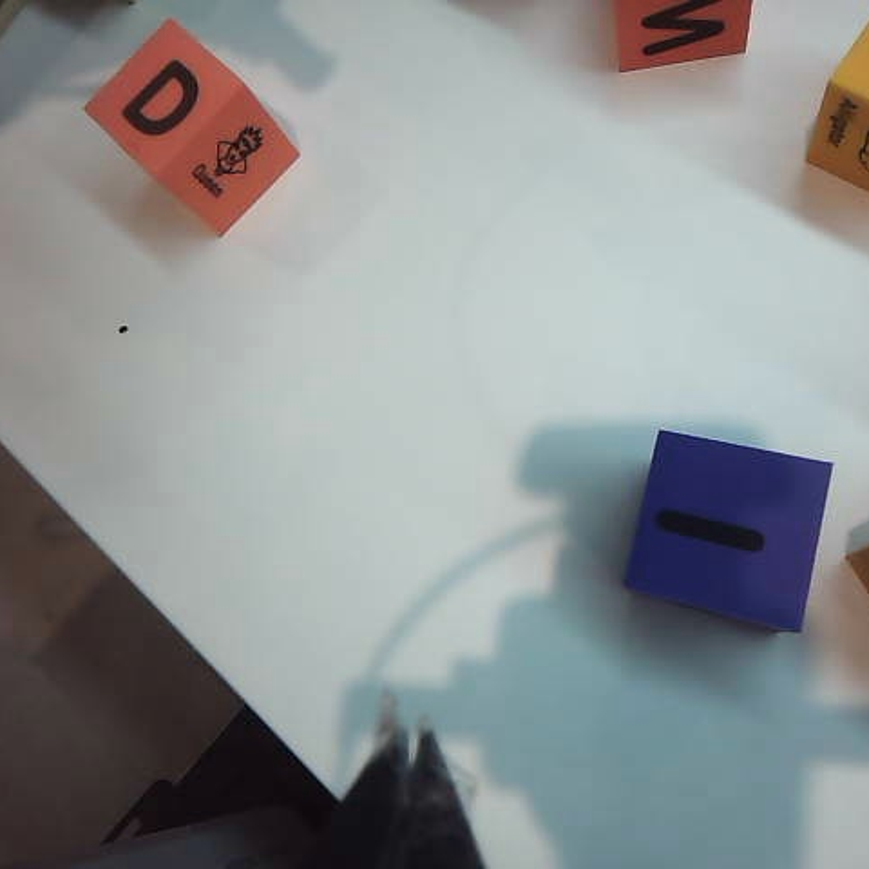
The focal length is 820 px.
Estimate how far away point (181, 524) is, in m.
0.336
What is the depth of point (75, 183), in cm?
38.7
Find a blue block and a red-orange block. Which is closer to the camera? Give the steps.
Blue block: at (732, 515), depth ~ 24.5 cm
Red-orange block: at (180, 113), depth ~ 31.9 cm
Comparison: 24.5 < 31.9
Closer: blue block
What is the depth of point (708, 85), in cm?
33.1
